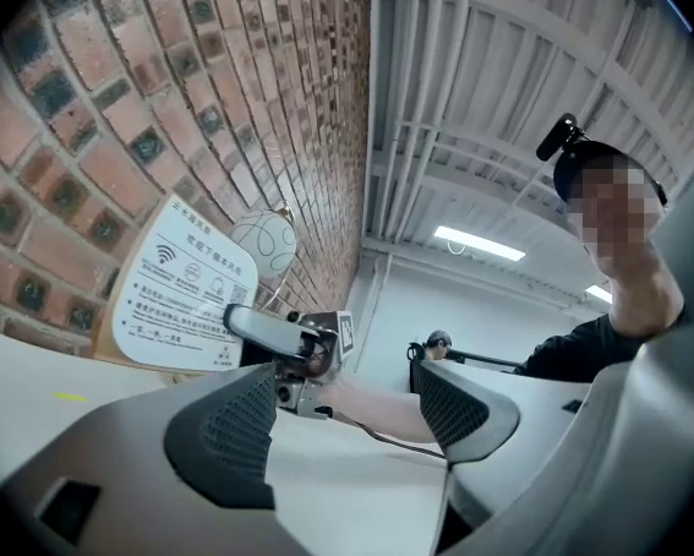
Check whether point (411,285) lies at a greater depth than the card stand at (182,285). Reply YES or NO. Answer: YES
Can you estimate how far the card stand at (182,285) is from point (411,285) in feet? Answer: 10.6
Range to point (515,301) in feet? Answer: 9.5
Which is farther from the spot the photo was taken from, point (420,333) or point (406,211)? Answer: point (420,333)
What's the distance to point (251,210) from the camera position in feet? Answer: 1.3
Camera distance of point (349,272) in feet? Answer: 7.9
What's the depth of point (300,249) in this frame in feet? Answer: 2.5
